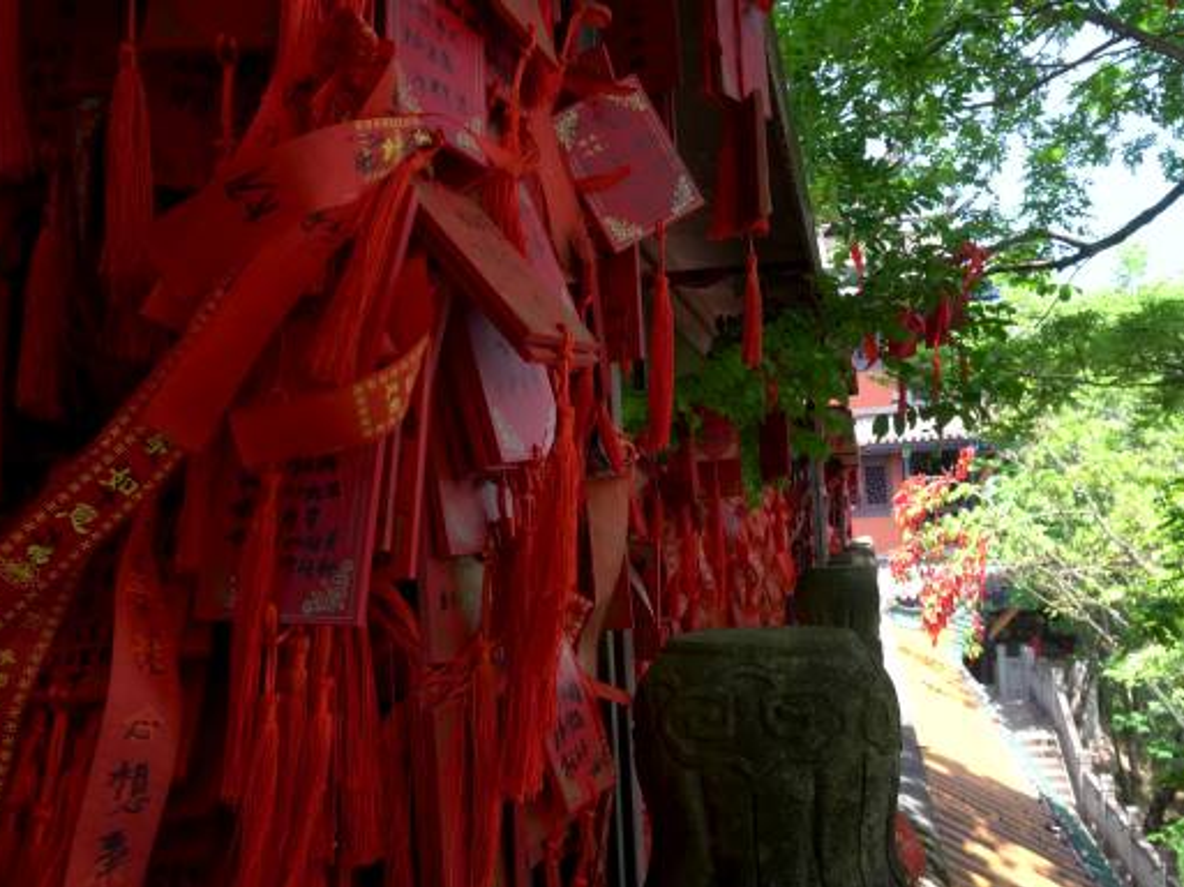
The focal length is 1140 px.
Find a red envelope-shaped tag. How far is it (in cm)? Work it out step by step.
Position in the image: (301, 539)
Opposite edges: (195, 613), (384, 472)
Span in pixels = sqrt((384 - 195)**2 + (613 - 472)**2) = 236 px
Real span ~ 12.7 cm
Depth = focal length * real span / span in pixels = 1140 * 12.7 / 236 = 61.3 cm
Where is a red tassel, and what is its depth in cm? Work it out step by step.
Position in the image: (543, 604)
Opposite edges: (520, 798), (566, 363)
Span in pixels = sqrt((566 - 520)**2 + (798 - 363)**2) = 437 px
Real span ~ 26.8 cm
Depth = focal length * real span / span in pixels = 1140 * 26.8 / 437 = 69.9 cm
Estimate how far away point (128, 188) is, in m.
0.674
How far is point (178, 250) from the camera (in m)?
0.605
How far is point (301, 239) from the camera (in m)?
0.588
